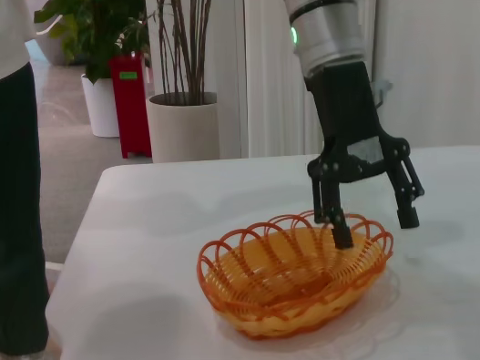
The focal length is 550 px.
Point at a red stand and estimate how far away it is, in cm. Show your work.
Pixel: (130, 100)
Opposite edges: (125, 55), (135, 154)
Span in the image = √((135 − 125)² + (154 − 55)²) = 100 px
Physical span ≈ 54.3 cm
Depth = focal length × physical span ÷ span in the image = 550 × 54.3 ÷ 100 = 298.6 cm
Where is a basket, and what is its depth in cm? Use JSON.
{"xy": [292, 277], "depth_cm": 48.3}
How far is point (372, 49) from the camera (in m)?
1.510
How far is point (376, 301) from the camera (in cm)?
45.1
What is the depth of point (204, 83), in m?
2.403
